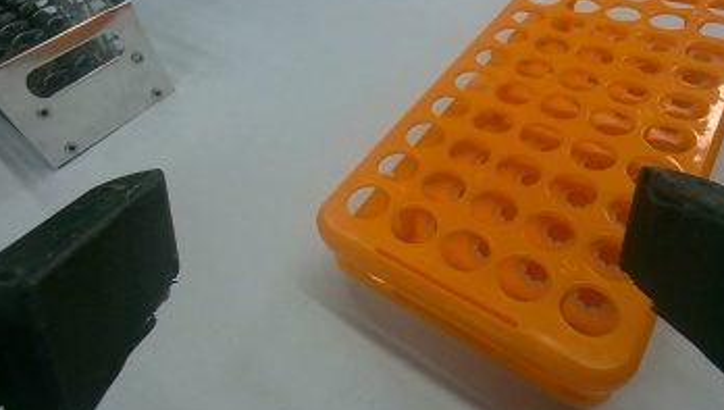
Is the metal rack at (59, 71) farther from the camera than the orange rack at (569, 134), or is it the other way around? the metal rack
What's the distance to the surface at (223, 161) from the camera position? 11.4 inches
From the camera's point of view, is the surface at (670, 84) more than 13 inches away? nope
